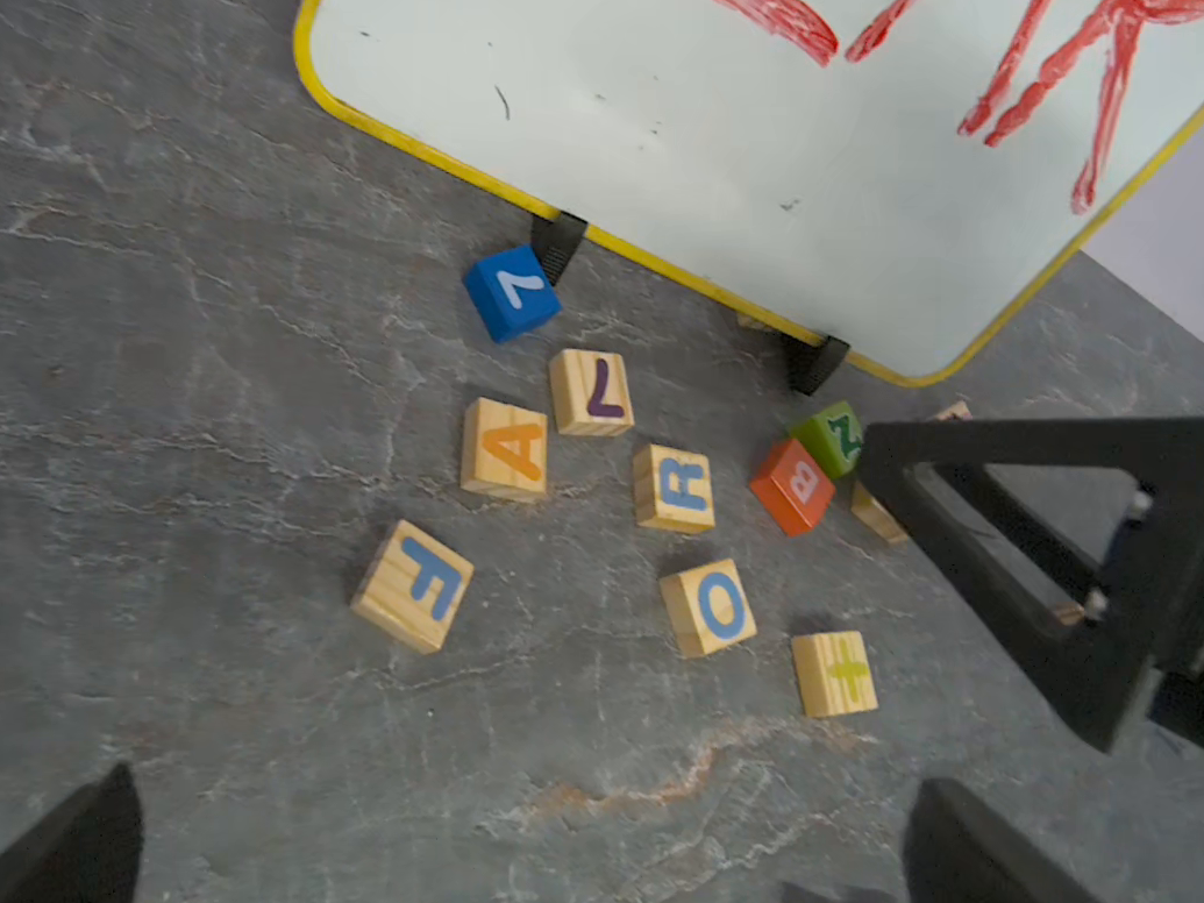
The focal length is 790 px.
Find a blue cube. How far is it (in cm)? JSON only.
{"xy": [507, 288], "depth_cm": 32.1}
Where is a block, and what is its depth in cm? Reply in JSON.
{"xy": [414, 583], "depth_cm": 26.0}
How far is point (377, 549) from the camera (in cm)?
27.3
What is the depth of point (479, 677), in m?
0.28
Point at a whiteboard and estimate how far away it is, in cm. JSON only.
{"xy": [617, 93], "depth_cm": 31.3}
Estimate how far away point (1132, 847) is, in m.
0.41
